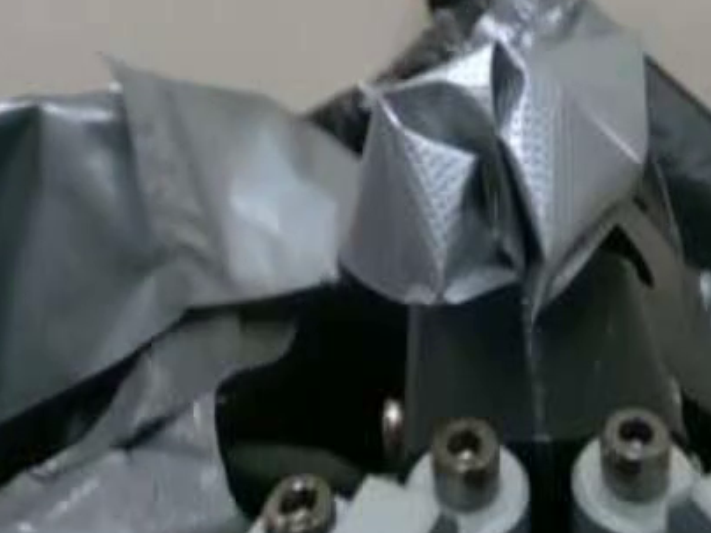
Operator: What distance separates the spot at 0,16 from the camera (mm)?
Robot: 649 mm
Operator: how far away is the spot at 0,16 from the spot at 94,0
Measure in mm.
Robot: 87 mm
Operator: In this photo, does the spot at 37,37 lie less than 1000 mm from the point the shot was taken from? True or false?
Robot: true
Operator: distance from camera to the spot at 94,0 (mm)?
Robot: 610 mm
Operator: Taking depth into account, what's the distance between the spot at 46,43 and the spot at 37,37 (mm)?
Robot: 8 mm
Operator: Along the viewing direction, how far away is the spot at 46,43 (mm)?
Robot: 629 mm
